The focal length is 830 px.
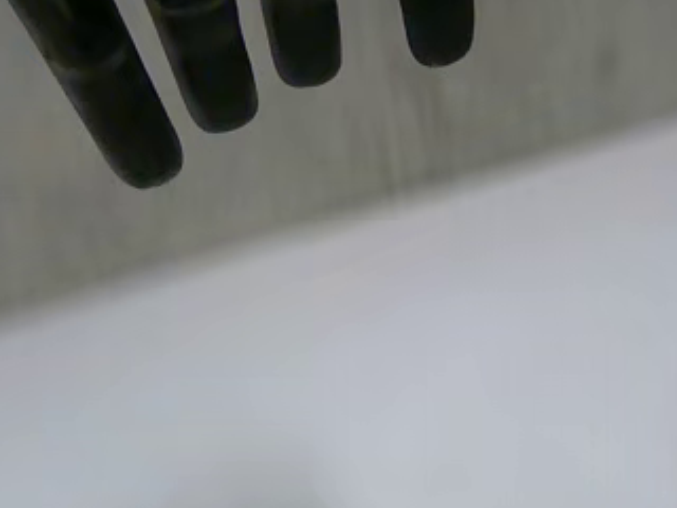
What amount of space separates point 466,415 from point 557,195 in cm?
26.8

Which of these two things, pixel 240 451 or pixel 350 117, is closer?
pixel 240 451

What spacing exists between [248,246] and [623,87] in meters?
0.383

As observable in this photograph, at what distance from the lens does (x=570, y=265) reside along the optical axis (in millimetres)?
507

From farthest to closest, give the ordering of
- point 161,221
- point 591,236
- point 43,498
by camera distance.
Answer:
1. point 161,221
2. point 591,236
3. point 43,498

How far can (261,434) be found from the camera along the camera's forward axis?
39.6cm

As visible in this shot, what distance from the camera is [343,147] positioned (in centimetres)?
70.2

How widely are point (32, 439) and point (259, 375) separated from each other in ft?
0.375

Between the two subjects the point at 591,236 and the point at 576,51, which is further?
the point at 576,51

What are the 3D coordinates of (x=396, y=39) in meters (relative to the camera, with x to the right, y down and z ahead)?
(0.049, -0.171, 0.683)

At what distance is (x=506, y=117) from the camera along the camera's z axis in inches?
28.85

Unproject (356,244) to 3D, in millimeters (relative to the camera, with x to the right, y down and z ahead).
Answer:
(13, -6, 559)

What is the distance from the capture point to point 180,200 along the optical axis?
0.679m

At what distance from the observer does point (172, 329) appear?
1.647 feet

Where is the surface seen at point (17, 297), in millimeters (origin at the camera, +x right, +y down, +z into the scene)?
(-234, 34, 648)

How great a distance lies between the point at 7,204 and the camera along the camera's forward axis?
25.38 inches

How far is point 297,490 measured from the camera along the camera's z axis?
359mm

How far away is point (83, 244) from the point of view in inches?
26.37

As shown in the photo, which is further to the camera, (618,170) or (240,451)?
(618,170)

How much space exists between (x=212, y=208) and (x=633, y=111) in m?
0.395

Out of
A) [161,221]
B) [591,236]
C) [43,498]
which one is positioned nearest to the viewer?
[43,498]

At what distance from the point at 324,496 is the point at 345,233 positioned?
255mm

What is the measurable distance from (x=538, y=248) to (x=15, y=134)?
1.241 ft
